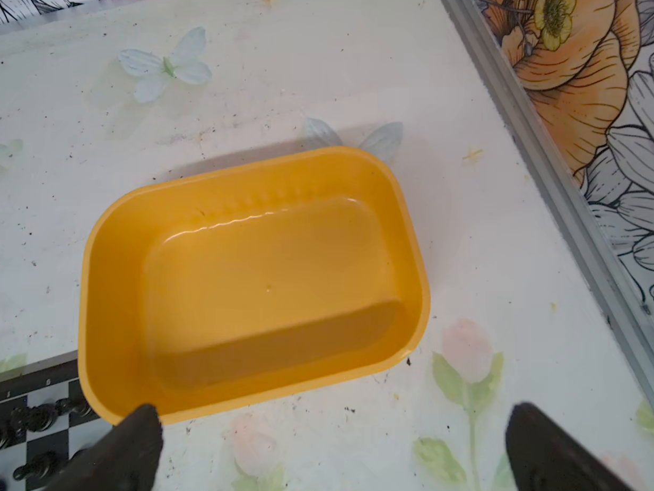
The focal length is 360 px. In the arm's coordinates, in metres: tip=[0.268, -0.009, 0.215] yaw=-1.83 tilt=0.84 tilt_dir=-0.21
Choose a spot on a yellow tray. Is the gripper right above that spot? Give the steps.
Yellow tray: pixel (257, 286)
Going straight down, the gripper lands at: (343, 387)
Gap right in the picture ≈ -0.075 m
Gap up in the picture ≈ 0.076 m
Picture right, in the arm's axes = (cos(yaw), sin(yaw)) = (cos(-1.83), sin(-1.83)) = (-0.256, -0.967)
Picture up, in the arm's axes = (-sin(yaw), cos(yaw)) = (0.967, -0.256)
Move = gap right × picture right + gap up × picture up = -0.075 × (-0.256, -0.967) + 0.076 × (0.967, -0.256) = (0.093, 0.053) m
New position = tip + move = (0.268, -0.009) + (0.093, 0.053) = (0.361, 0.044) m
Length of the move = √(0.093² + 0.053²) = 0.107 m
Lined up (within 0.02 m)? 0.107 ≥ 0.02, so no
